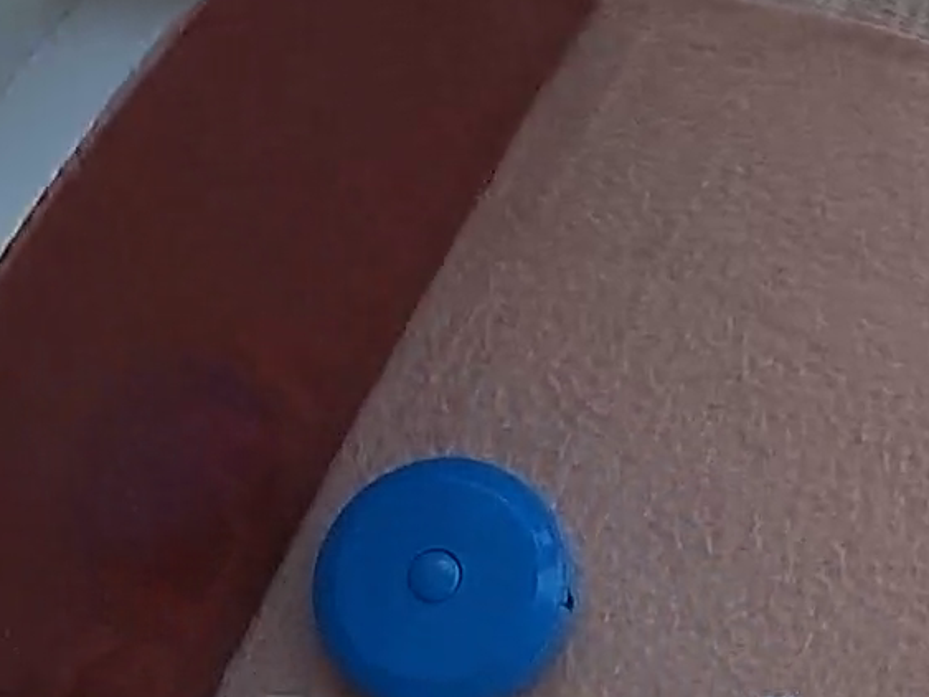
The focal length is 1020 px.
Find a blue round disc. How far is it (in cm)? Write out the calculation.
Location: (444, 585)
Edges: (314, 586), (573, 586)
Span in pixels = 573 - 314 = 259 px
True span ≈ 4.9 cm
Distance from the camera = focal length * true span / span in pixels = 1020 * 4.9 / 259 = 19.3 cm
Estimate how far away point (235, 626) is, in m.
0.20
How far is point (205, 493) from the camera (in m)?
0.18
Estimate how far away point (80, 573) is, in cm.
15.0
